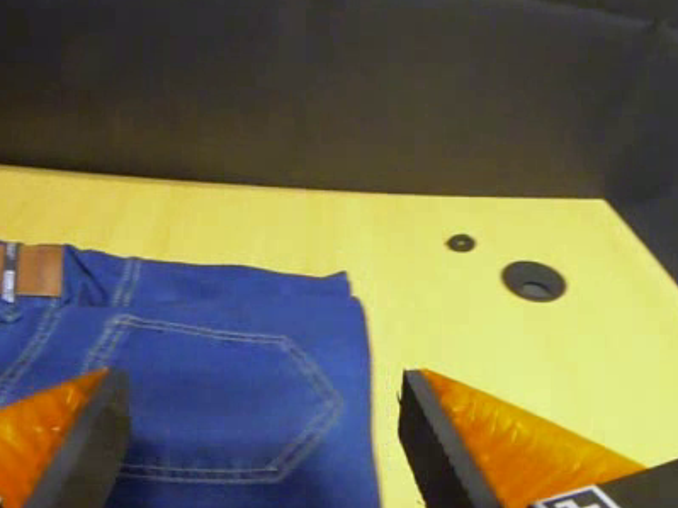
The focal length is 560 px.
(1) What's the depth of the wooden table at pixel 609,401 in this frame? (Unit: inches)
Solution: Roughly 12.1 inches from the viewpoint.
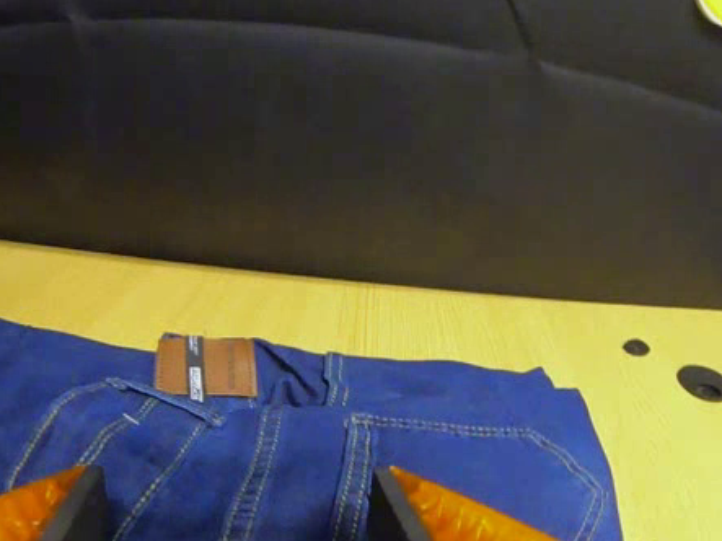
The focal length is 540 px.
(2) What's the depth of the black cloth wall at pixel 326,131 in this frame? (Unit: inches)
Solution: Roughly 14.6 inches from the viewpoint.
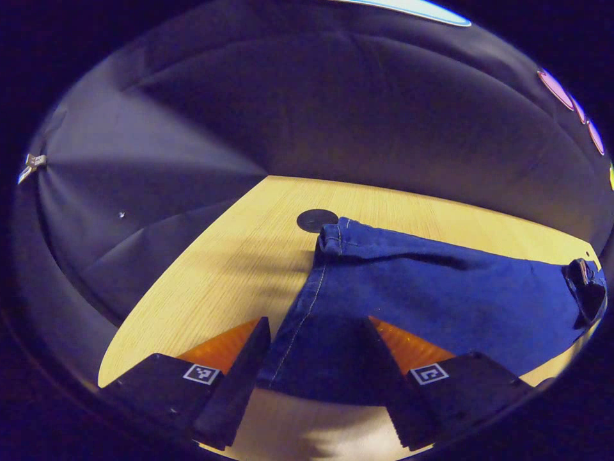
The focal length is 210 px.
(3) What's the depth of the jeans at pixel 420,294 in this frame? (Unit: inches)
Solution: Roughly 6.2 inches from the viewpoint.
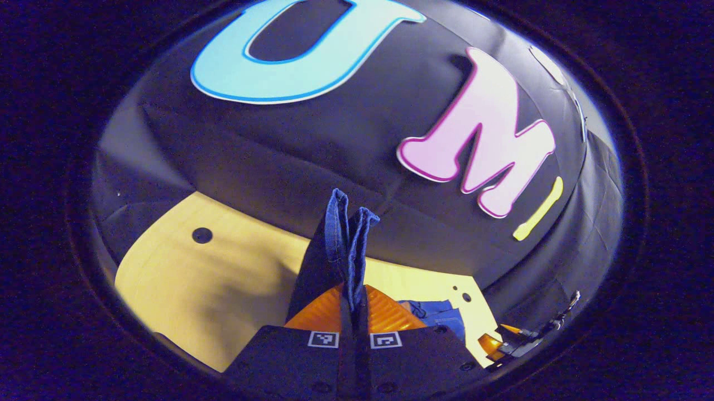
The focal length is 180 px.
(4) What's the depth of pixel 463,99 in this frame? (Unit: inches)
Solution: Roughly 7.5 inches from the viewpoint.
